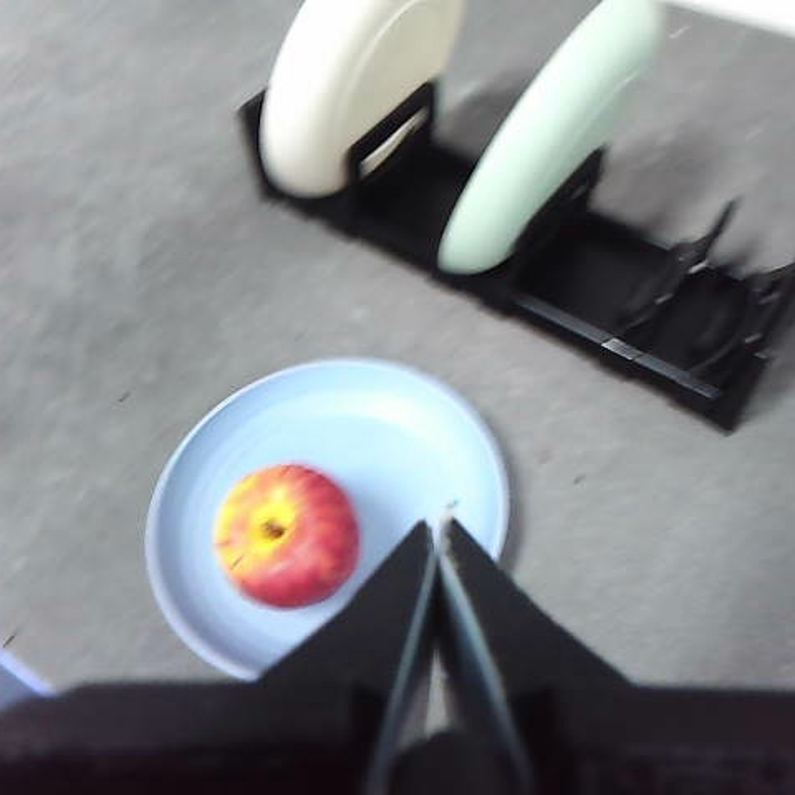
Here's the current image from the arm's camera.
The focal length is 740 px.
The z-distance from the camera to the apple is 14.3 inches.
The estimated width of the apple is 2.7 inches.
